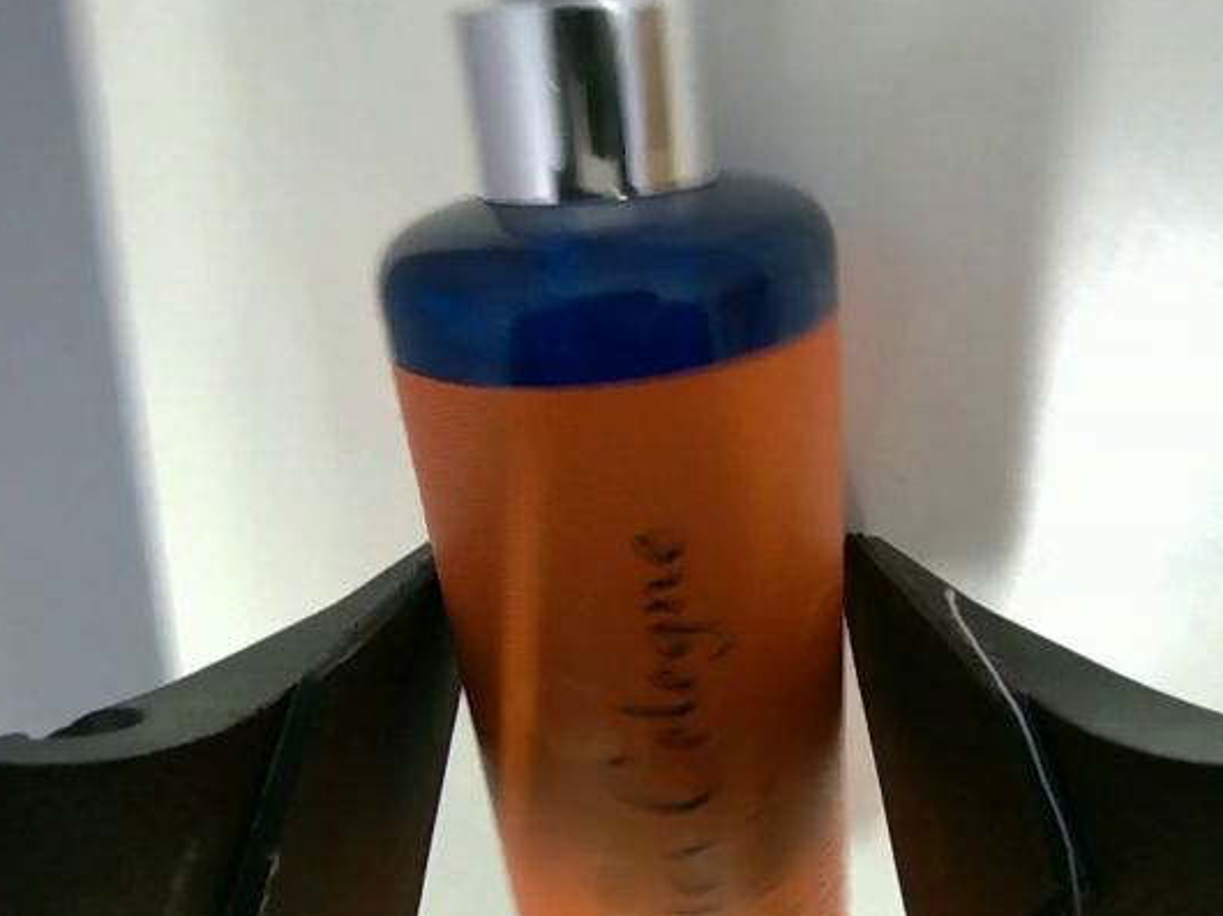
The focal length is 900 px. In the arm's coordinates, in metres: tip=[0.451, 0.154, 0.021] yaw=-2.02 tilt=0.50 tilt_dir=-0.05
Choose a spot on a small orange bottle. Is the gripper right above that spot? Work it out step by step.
Small orange bottle: at (626, 663)
Spot straight below the gripper: (663, 556)
Offset right in the picture: about 0.006 m (as if seen from straight overhead; perspective puts the point's pixel left of the landing spot)
Offset up in the picture: about 0.013 m (as if seen from straight overhead; perspective puts the point's pixel below the landing spot)
Picture right, in the arm's axes = (cos(yaw), sin(yaw)) = (cos(-2.02), sin(-2.02)) = (-0.434, -0.901)
Picture up, in the arm's axes = (-sin(yaw), cos(yaw)) = (0.901, -0.434)
Move = offset right * picture right + offset up * picture up = 0.006 * (-0.434, -0.901) + 0.013 * (0.901, -0.434) = (0.009, -0.011) m
New position = tip + move = (0.451, 0.154) + (0.009, -0.011) = (0.460, 0.143) m
Distance to move = sqrt(0.009^2 + (-0.011)^2) = 0.014 m
Lined up (within 0.02 m)? 0.014 < 0.02, so yes
